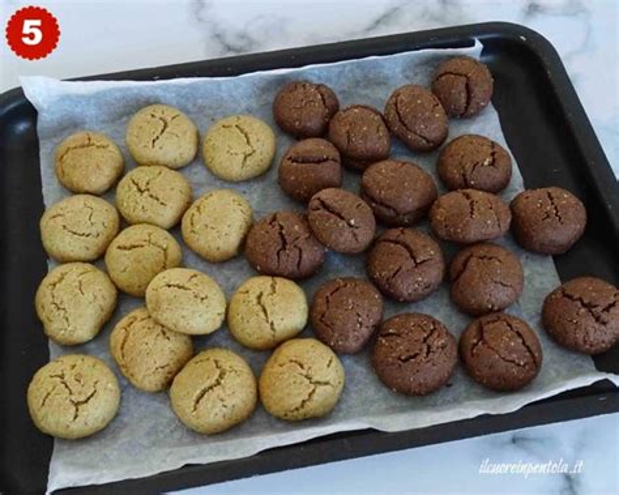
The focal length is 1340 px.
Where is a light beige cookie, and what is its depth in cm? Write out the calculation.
Location: (73, 396)
Edge pixels: (29, 409), (118, 383)
Apparent size = sqrt((118 - 29)**2 + (409 - 383)**2) = 93 px
Physical size ~ 5.0 cm
Depth = focal length * physical size / apparent size = 1340 * 5.0 / 93 = 72.0 cm
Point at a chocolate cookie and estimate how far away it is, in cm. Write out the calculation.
Location: (414, 354)
Edge pixels: (376, 340), (453, 370)
Apparent size = sqrt((453 - 376)**2 + (370 - 340)**2) = 83 px
Physical size ~ 4.5 cm
Depth = focal length * physical size / apparent size = 1340 * 4.5 / 83 = 72.7 cm
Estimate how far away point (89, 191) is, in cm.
81.0
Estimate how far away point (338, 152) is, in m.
0.81
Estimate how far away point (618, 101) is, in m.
0.89
